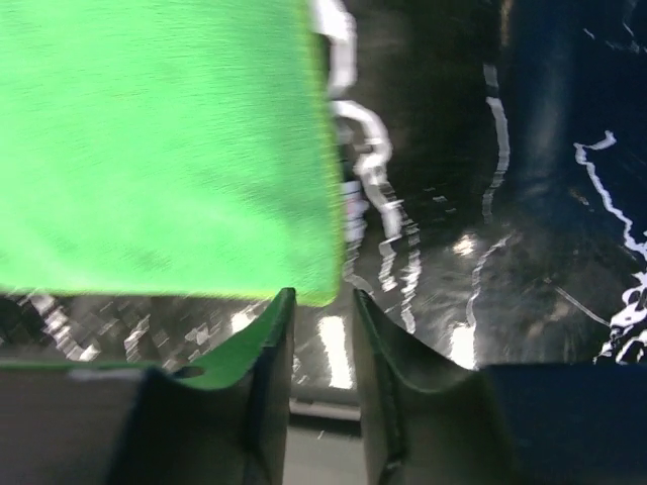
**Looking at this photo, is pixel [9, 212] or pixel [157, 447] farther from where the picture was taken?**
Pixel [9, 212].

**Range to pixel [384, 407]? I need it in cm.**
6.8 centimeters.

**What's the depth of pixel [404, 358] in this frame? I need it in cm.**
8.3 centimeters.

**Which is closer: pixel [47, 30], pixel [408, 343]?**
Pixel [408, 343].

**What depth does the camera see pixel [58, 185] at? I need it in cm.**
20.2 centimeters.

